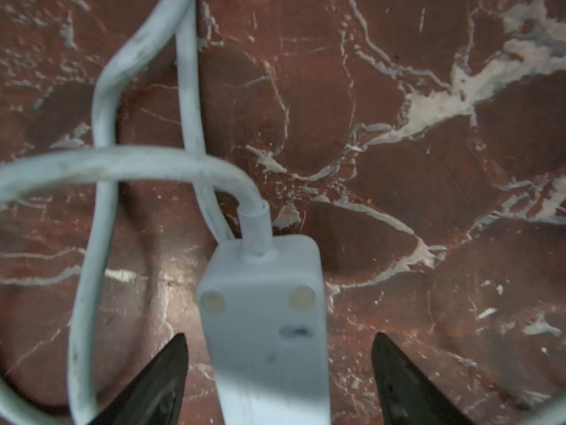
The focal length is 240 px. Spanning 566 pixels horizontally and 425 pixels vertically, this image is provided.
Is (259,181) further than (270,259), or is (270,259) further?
(259,181)

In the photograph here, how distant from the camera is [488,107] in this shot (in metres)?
0.109

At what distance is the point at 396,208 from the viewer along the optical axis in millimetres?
116

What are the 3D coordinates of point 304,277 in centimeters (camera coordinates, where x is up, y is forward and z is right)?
(-2.0, 7.8, 0.7)

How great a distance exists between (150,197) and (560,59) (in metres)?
0.191

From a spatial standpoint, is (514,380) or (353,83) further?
(514,380)

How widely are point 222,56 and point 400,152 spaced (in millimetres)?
86

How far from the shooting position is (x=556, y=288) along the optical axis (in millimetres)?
138

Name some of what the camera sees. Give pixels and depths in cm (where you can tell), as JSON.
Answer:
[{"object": "cord", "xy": [109, 162]}, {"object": "strip", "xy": [268, 324], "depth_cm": 8.2}]

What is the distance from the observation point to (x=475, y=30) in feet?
0.331

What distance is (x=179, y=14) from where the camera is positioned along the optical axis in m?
0.085

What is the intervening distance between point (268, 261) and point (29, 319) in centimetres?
12.0

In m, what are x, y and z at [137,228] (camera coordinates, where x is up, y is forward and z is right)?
(-0.007, 0.105, -0.065)

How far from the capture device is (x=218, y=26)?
9.0 centimetres

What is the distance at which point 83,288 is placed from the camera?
10.2 centimetres

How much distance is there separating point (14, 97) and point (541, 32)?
0.714 feet

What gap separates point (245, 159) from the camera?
10.3 centimetres

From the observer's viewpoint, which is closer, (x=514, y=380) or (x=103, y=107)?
(x=103, y=107)
